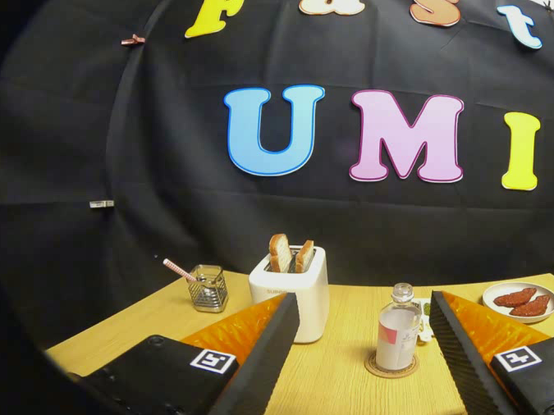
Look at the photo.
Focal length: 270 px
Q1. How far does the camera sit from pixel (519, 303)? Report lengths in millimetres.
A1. Estimated at 380 millimeters.

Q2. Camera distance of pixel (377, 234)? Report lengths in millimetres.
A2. Its depth is about 713 millimeters.

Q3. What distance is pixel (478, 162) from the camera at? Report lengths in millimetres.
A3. 611 millimeters from the camera.

